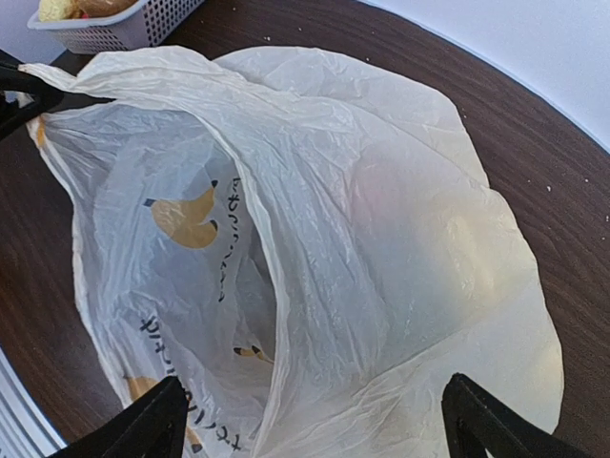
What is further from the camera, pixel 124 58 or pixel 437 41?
pixel 437 41

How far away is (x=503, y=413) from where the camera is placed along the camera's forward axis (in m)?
0.06

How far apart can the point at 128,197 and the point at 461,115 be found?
361 millimetres

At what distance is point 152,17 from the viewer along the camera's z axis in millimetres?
326

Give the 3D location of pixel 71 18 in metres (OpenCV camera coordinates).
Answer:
(-0.343, -0.300, 0.308)

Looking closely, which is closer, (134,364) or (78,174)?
(134,364)

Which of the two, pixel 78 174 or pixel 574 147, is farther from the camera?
pixel 574 147

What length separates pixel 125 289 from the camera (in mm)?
130

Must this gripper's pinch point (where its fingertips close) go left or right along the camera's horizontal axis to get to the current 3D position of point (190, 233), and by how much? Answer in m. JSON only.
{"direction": "left", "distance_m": 0.061}

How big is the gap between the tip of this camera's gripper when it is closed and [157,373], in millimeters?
76

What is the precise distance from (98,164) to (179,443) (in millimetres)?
163

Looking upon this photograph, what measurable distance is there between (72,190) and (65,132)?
2.10 inches

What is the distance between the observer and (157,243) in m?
0.14

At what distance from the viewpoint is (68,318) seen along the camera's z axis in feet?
0.84

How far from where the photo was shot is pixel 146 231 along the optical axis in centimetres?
14.4

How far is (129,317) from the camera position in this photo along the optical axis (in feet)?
0.41

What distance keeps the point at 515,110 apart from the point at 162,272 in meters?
0.45

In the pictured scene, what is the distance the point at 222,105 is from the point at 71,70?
0.45 meters

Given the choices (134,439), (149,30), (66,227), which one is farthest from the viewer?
(149,30)

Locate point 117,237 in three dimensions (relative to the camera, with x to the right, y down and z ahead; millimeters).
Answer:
(-95, 5, 141)

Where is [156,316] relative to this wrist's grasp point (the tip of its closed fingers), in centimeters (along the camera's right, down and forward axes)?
(-7.1, -1.4, 4.0)

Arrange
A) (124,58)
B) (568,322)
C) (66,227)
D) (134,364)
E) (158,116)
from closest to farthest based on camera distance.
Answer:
(134,364) < (124,58) < (158,116) < (568,322) < (66,227)

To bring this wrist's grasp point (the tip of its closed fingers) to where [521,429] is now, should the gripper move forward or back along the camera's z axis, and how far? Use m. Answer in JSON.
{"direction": "back", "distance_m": 0.038}

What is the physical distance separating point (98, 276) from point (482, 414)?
0.520ft

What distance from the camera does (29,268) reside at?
0.27 m

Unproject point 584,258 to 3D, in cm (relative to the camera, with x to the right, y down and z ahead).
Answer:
(32.4, 3.7, 28.4)

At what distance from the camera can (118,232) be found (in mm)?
142
